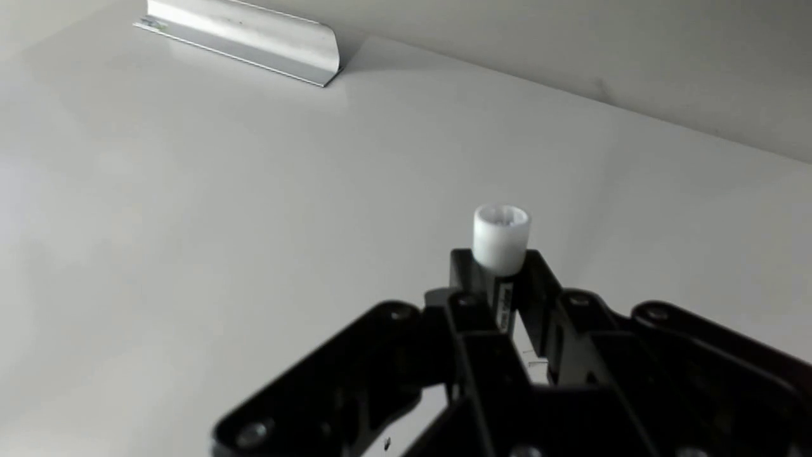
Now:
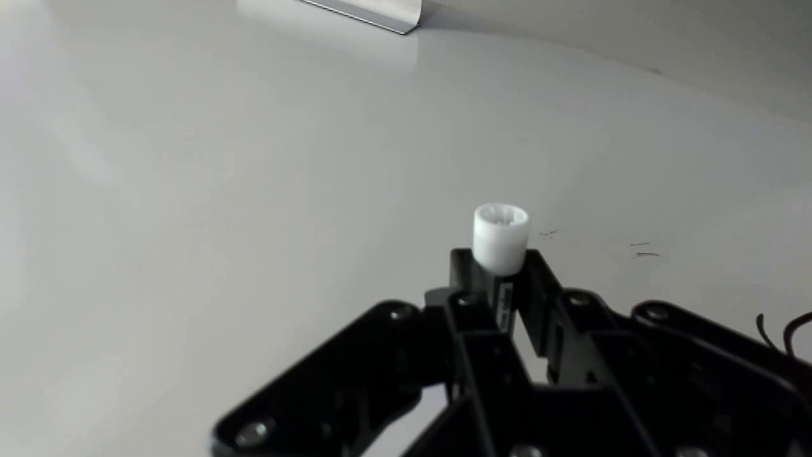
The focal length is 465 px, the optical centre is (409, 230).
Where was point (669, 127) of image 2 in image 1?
[593, 175]
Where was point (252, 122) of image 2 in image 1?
[158, 238]
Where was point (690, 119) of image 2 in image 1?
[619, 159]
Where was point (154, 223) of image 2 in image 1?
[58, 385]
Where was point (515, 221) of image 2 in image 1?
moved
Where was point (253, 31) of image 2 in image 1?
[169, 108]
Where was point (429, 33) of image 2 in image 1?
[351, 79]
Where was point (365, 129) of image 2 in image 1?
[271, 229]
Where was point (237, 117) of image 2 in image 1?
[145, 233]
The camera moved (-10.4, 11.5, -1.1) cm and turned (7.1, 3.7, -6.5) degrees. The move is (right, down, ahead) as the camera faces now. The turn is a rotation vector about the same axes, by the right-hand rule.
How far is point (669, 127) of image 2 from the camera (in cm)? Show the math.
Match in image 1: (593, 175)
Lens distortion: small
Corrected for the turn = (593, 175) rotated by (-7.1, -3.7, 6.5) degrees = (560, 252)
Disparity in y = 252 - 127 = 125 px
Pixels from centre = 252 - 230 = 22 px
Depth = (focal length * move down - pixels from centre * move ahead) / disparity = (465 * 11.5 - 22 * (-1.1)) / 125 = (5347.5 - (-24.2)) / 125 = 5371.7 / 125 = 43.0 cm
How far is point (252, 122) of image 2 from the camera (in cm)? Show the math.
Match in image 1: (158, 238)
Lens distortion: small
Corrected for the turn = (158, 238) rotated by (-7.1, -3.7, 6.5) degrees = (113, 266)
Disparity in y = 266 - 122 = 144 px
Pixels from centre = 266 - 230 = 36 px
Depth = (focal length * move down - pixels from centre * move ahead) / disparity = (465 * 11.5 - 36 * (-1.1)) / 144 = (5347.5 - (-39.6)) / 144 = 5387.1 / 144 = 37.4 cm
